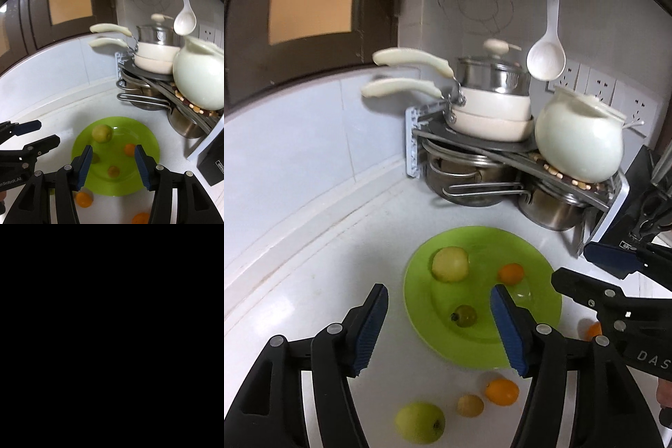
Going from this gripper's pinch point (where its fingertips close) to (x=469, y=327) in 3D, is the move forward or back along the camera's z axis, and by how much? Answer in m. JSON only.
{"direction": "forward", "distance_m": 0.110}

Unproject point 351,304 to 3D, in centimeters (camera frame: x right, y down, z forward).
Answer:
(-13.0, 10.8, 24.9)

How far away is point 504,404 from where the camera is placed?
158mm

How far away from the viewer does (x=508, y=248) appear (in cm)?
32.9

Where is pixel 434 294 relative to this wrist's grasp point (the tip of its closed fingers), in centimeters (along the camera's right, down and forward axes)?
(-1.2, 5.2, 13.8)

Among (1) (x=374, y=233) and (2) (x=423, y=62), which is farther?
(1) (x=374, y=233)

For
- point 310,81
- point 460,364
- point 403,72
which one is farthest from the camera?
point 403,72

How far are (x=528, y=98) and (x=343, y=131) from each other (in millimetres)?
324

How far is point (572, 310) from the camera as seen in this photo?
263 mm

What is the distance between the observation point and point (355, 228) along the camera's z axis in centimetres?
35.0

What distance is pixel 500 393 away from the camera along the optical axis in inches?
6.41

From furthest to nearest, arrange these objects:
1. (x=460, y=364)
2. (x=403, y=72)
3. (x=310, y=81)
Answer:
1. (x=403, y=72)
2. (x=310, y=81)
3. (x=460, y=364)

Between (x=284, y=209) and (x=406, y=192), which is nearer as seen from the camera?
(x=284, y=209)

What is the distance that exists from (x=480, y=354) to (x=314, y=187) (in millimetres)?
348

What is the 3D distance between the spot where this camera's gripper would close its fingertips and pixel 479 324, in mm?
149

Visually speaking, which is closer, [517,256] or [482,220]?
[517,256]

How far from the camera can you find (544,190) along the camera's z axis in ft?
1.125

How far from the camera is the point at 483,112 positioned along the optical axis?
1.014 feet

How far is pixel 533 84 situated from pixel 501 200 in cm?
29.0

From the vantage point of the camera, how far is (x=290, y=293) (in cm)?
24.2

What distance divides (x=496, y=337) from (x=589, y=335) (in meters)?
0.139

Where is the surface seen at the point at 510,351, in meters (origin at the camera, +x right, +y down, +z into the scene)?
(0.026, 0.051, 0.072)

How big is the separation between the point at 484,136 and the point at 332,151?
0.832 feet

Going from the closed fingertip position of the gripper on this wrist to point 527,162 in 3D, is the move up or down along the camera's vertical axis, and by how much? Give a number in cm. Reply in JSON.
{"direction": "up", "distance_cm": 13.8}

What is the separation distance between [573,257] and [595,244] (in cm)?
22.0

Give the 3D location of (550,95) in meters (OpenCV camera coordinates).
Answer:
(0.235, -0.292, 0.375)

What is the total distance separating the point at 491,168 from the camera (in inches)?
13.86
